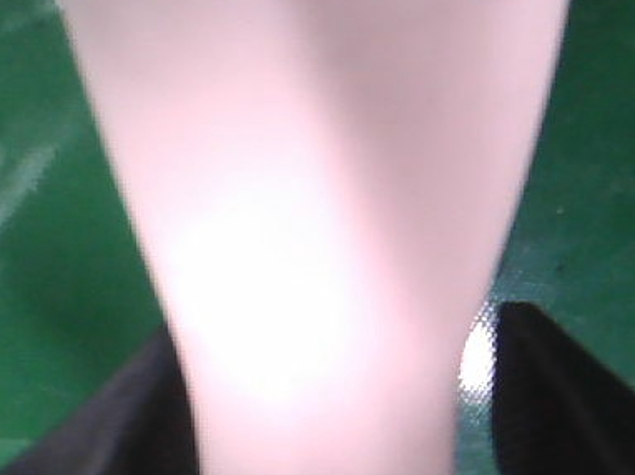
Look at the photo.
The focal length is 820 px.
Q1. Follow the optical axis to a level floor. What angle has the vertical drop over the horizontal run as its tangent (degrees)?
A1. 56°

